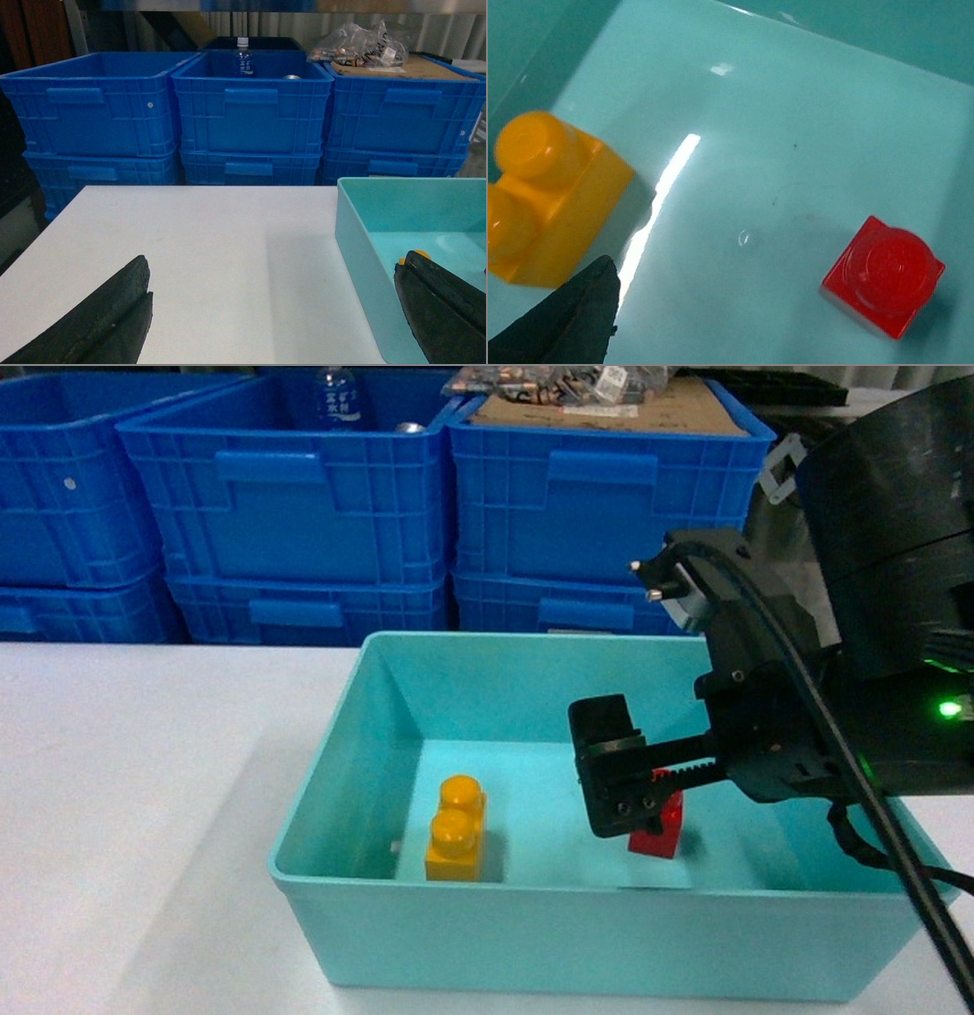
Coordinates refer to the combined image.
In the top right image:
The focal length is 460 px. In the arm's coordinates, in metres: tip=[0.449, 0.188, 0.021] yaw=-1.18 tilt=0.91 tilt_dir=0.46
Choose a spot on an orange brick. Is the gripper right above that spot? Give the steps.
Orange brick: pixel (533, 194)
Going straight down, the gripper lands at: (805, 310)
Offset right in the image ~ -0.098 m
Offset up in the image ~ 0.035 m
Image right, in the arm's axes = (cos(yaw), sin(yaw)) = (cos(-1.18), sin(-1.18)) = (0.381, -0.925)
Image up, in the arm's axes = (-sin(yaw), cos(yaw)) = (0.925, 0.381)
Move = offset right * image right + offset up * image up = -0.098 * (0.381, -0.925) + 0.035 * (0.925, 0.381) = (-0.005, 0.104) m
Goal = tip + move = (0.449, 0.188) + (-0.005, 0.104) = (0.444, 0.292) m
Distance to move = sqrt((-0.005)**2 + 0.104**2) = 0.104 m
Lined up (within 0.02 m)? 0.104 >= 0.02, so no
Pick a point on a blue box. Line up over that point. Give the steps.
Blue box: pixel (767, 114)
Going straight down, the gripper lands at: (805, 310)
Offset right in the image ~ -0.017 m
Offset up in the image ~ 0.089 m
Image right, in the arm's axes = (cos(yaw), sin(yaw)) = (cos(-1.18), sin(-1.18)) = (0.381, -0.925)
Image up, in the arm's axes = (-sin(yaw), cos(yaw)) = (0.925, 0.381)
Move = offset right * image right + offset up * image up = -0.017 * (0.381, -0.925) + 0.089 * (0.925, 0.381) = (0.076, 0.050) m
Goal = tip + move = (0.449, 0.188) + (0.076, 0.050) = (0.525, 0.238) m
Distance to move = sqrt(0.076**2 + 0.050**2) = 0.091 m
Lined up before the move (within 0.02 m)? 0.091 >= 0.02, so no
